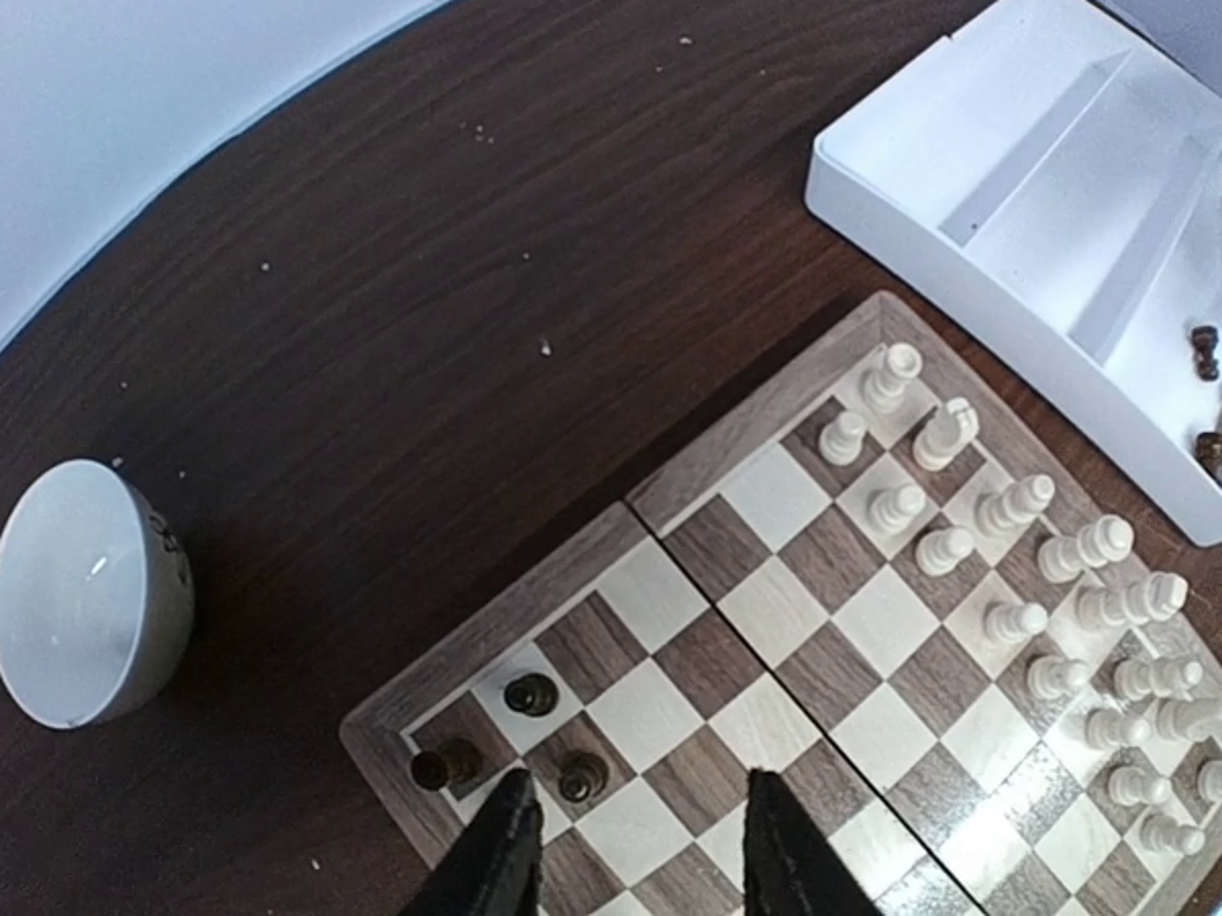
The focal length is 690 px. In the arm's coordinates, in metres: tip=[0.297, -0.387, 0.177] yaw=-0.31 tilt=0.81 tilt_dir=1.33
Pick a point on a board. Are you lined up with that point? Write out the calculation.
Board: at (774, 635)
Going straight down, the gripper lands at: (670, 749)
Gap right in the image ≈ 0.036 m
Gap up in the image ≈ 0.039 m
Image right, in the arm's axes = (cos(yaw), sin(yaw)) = (cos(-0.31), sin(-0.31)) = (0.952, -0.305)
Image up, in the arm's axes = (-sin(yaw), cos(yaw)) = (0.305, 0.952)
Move = gap right × image right + gap up × image up = 0.036 × (0.952, -0.305) + 0.039 × (0.305, 0.952) = (0.046, 0.026) m
New position = tip + move = (0.297, -0.387) + (0.046, 0.026) = (0.343, -0.361) m
Length of the move = √(0.046² + 0.026²) = 0.053 m
Lined up (within 0.02 m)? 0.053 ≥ 0.02, so no
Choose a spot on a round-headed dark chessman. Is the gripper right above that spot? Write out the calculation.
Round-headed dark chessman: at (529, 696)
Going straight down, the gripper lands at: (670, 749)
Gap right in the image ≈ -0.044 m
Gap up in the image ≈ 0.017 m
Image right, in the arm's axes = (cos(yaw), sin(yaw)) = (cos(-0.31), sin(-0.31)) = (0.952, -0.305)
Image up, in the arm's axes = (-sin(yaw), cos(yaw)) = (0.305, 0.952)
Move = gap right × image right + gap up × image up = -0.044 × (0.952, -0.305) + 0.017 × (0.305, 0.952) = (-0.037, 0.030) m
New position = tip + move = (0.297, -0.387) + (-0.037, 0.030) = (0.260, -0.357) m
Length of the move = √((-0.037)² + 0.030²) = 0.048 m
Lined up (within 0.02 m)? 0.048 ≥ 0.02, so no
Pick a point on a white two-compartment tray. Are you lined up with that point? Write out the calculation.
White two-compartment tray: at (1029, 211)
Going straight down, the gripper lands at: (670, 749)
Gap right in the image ≈ 0.191 m
Gap up in the image ≈ 0.245 m
Image right, in the arm's axes = (cos(yaw), sin(yaw)) = (cos(-0.31), sin(-0.31)) = (0.952, -0.305)
Image up, in the arm's axes = (-sin(yaw), cos(yaw)) = (0.305, 0.952)
Move = gap right × image right + gap up × image up = 0.191 × (0.952, -0.305) + 0.245 × (0.305, 0.952) = (0.257, 0.175) m
New position = tip + move = (0.297, -0.387) + (0.257, 0.175) = (0.554, -0.212) m
Length of the move = √(0.257² + 0.175²) = 0.311 m
Lined up (within 0.02 m)? 0.311 ≥ 0.02, so no
